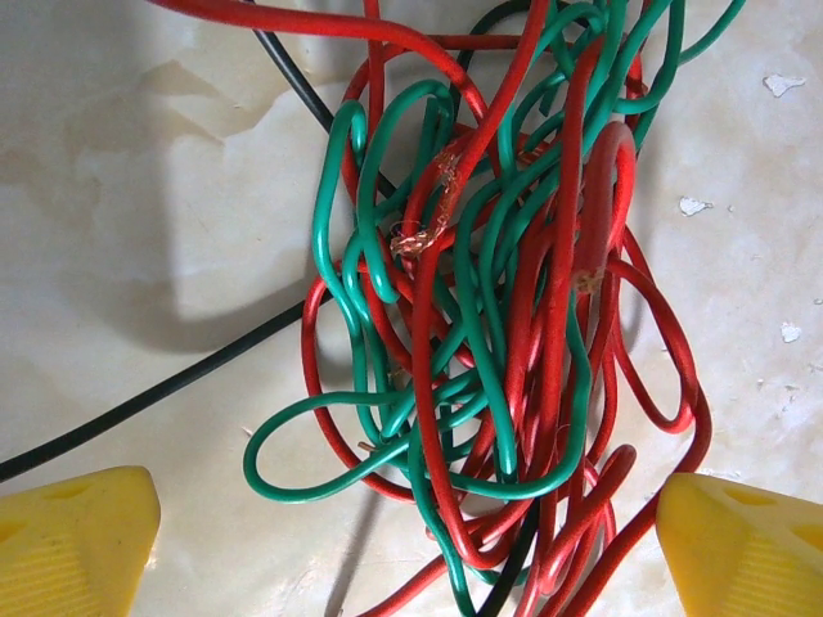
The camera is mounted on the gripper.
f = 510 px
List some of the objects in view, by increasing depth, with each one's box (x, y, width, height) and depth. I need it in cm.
1. green wire: [243, 0, 502, 616]; 9.6 cm
2. black wire: [477, 499, 63, 118]; 9.9 cm
3. black wire: [0, 32, 396, 451]; 10.2 cm

